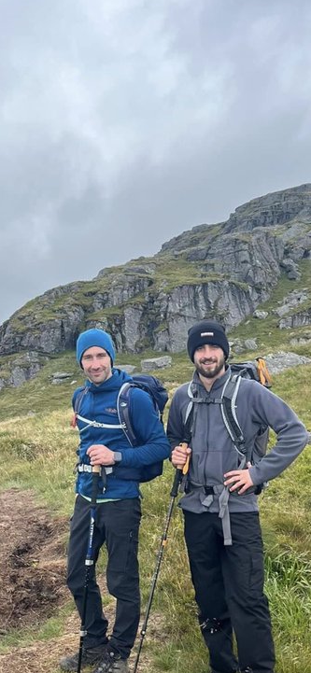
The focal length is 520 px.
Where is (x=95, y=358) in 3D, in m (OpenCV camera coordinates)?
(-0.65, 0.28, 5.73)

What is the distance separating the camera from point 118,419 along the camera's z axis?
5.66 m

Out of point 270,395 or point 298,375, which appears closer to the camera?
point 270,395

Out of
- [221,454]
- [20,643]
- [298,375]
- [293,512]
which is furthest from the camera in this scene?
[298,375]

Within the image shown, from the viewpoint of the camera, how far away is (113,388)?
19.0 ft

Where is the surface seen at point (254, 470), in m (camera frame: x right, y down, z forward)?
(0.92, 1.27, 4.70)

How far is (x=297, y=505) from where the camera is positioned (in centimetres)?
929

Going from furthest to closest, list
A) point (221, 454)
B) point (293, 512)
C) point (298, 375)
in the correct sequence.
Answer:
point (298, 375), point (293, 512), point (221, 454)

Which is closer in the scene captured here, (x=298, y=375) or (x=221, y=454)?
(x=221, y=454)

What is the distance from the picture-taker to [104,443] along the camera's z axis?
5.68 metres

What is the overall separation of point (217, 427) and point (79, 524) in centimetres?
204

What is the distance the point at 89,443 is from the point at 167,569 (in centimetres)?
277

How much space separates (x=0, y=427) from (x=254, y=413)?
23.6 meters

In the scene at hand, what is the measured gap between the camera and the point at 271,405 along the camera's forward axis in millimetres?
4935

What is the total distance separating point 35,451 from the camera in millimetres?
19024

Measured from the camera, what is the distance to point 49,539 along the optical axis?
10273 millimetres

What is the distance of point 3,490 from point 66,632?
8.95 m

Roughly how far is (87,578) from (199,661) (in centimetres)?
151

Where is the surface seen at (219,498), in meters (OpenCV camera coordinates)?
(0.61, 1.58, 4.84)

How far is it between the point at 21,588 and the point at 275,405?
5615mm

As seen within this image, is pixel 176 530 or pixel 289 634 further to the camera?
pixel 176 530

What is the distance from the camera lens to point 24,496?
13.9 meters

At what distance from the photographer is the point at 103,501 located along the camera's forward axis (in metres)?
5.56
